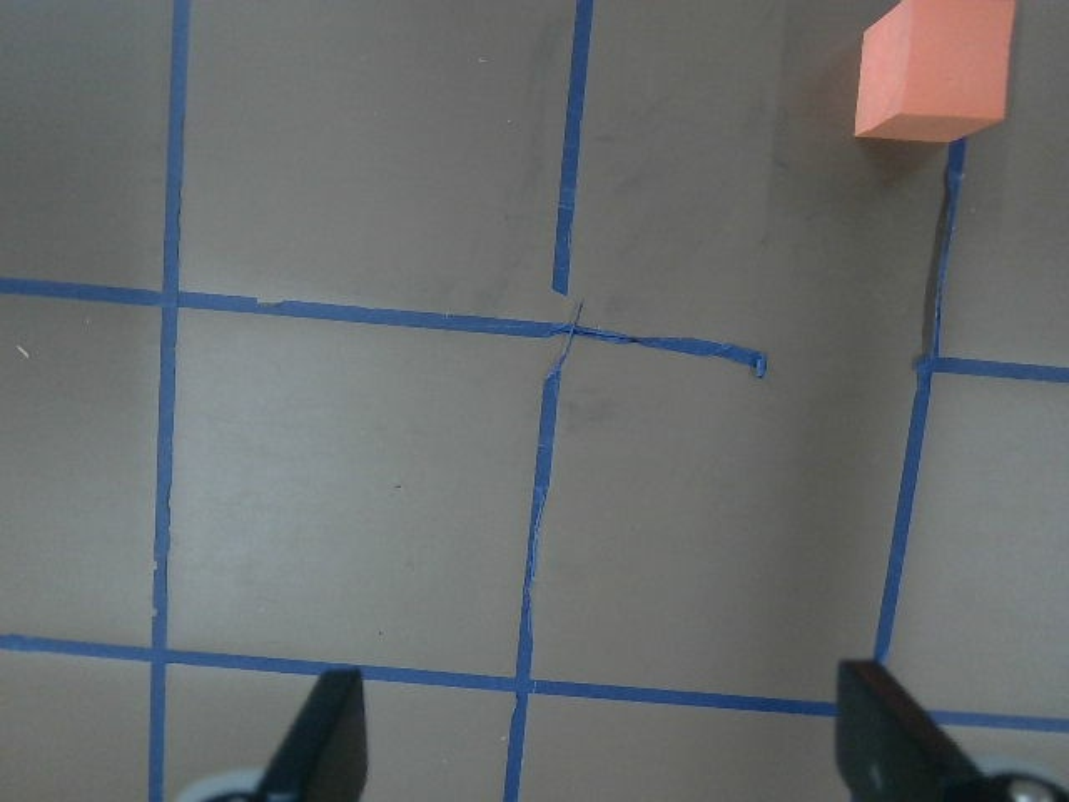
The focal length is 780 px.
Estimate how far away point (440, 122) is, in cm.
47.5
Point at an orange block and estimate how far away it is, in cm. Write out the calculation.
Location: (937, 54)
Endpoints: (862, 62), (1008, 74)
Size in the image = √((1008 - 862)² + (74 - 62)²) = 146 px
Real size ≈ 8.0 cm
Distance from the camera = focal length · real size / size in the image = 780 · 8.0 / 146 = 42.7 cm
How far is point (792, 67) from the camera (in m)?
0.47
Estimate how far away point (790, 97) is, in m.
0.47
